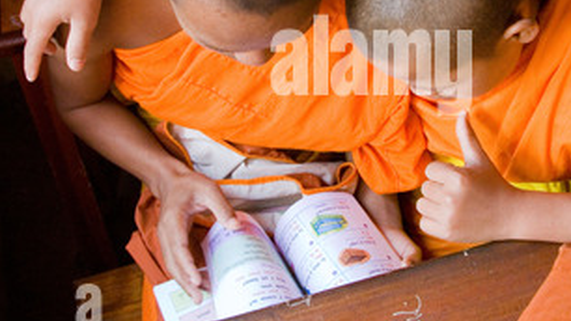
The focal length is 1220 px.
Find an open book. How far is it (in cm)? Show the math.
Pixel: (284, 262)
Edges: (159, 303), (377, 228)
Size in pixels = √((377 - 159)² + (303 - 228)²) = 231 px
Actual size ≈ 25.0 cm
Distance = focal length · actual size / size in pixels = 1220 · 25.0 / 231 = 132.0 cm
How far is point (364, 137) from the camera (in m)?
1.388
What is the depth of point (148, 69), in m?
1.333
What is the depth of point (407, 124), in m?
1.385
